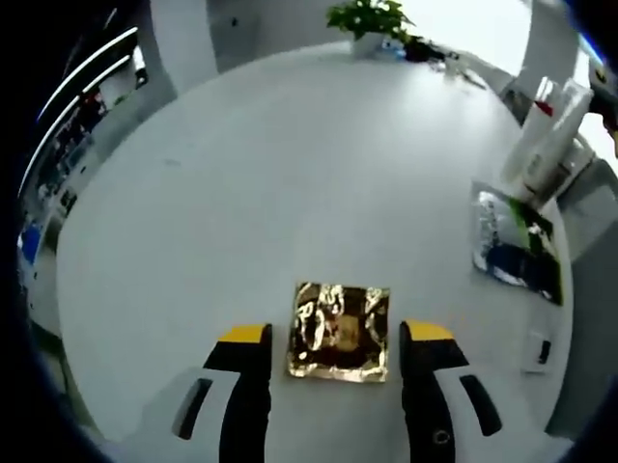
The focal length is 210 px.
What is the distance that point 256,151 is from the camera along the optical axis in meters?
0.218

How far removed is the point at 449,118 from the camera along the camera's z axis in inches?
10.89

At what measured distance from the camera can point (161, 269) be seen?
0.142 m

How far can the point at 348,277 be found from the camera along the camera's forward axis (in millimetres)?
139

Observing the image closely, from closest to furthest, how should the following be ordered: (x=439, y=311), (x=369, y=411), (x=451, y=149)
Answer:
(x=369, y=411), (x=439, y=311), (x=451, y=149)

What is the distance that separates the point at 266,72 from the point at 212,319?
674mm

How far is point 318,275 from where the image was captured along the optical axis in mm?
140

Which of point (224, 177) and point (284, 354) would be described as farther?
point (224, 177)

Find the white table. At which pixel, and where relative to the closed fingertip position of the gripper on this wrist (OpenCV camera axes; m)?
(290, 174), offset (-0.036, -0.113, 0.069)

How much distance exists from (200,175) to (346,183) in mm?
175

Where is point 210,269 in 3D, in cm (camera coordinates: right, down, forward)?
(-9.6, 2.6, 14.3)

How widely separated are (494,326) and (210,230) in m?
0.255

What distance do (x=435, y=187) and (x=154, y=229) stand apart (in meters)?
0.303

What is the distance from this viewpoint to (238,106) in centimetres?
31.1

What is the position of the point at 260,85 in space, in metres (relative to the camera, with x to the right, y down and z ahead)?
(-0.171, -0.374, 0.381)

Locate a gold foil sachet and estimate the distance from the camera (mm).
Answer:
(339, 332), 120 mm

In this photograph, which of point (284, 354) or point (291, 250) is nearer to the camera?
point (284, 354)

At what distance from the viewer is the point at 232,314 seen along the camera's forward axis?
125mm

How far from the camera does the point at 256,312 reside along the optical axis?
0.127 meters
